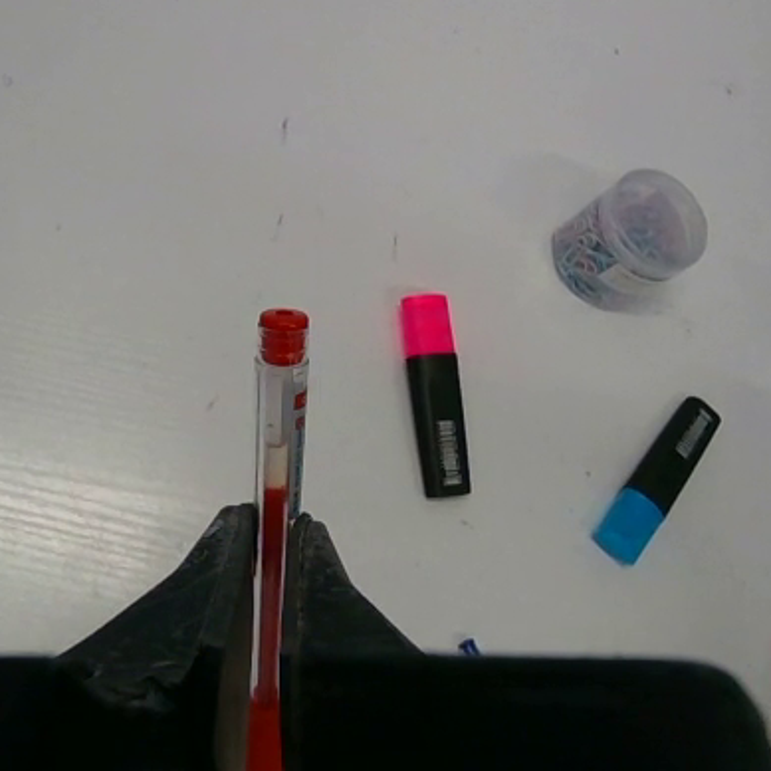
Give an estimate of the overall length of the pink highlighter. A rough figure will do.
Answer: ~10 centimetres.
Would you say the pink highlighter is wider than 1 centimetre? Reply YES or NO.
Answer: YES.
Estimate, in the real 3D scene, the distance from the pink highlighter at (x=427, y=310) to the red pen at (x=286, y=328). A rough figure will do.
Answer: ~29 centimetres.
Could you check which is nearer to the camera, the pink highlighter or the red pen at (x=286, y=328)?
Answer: The red pen.
